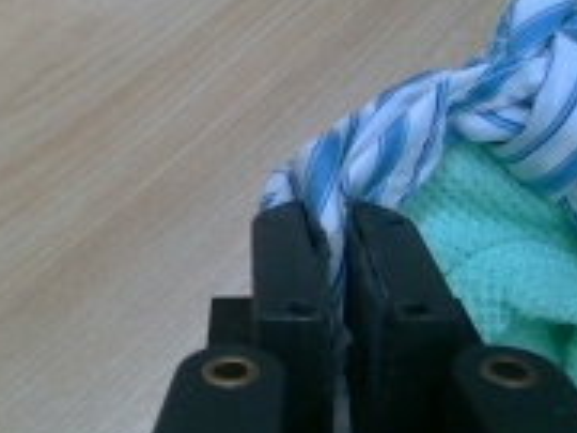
<question>What's the range from the camera to the spot at pixel <261, 396>? Reply in plain English.</question>
<answer>Around 2.6 inches.</answer>
<question>How much distance lies between the spot at pixel <379, 235> and the spot at pixel <341, 158>, point to point? Reply in plain English.</question>
<answer>~0.6 inches</answer>
<question>Give me the range from the camera to the spot at pixel <527, 113>. Reply in plain English.</question>
<answer>Estimated at 4.0 inches.</answer>
<question>What's the z-distance of the spot at pixel <379, 235> from the camera? Reply in plain English.</question>
<answer>3.5 inches or so.</answer>
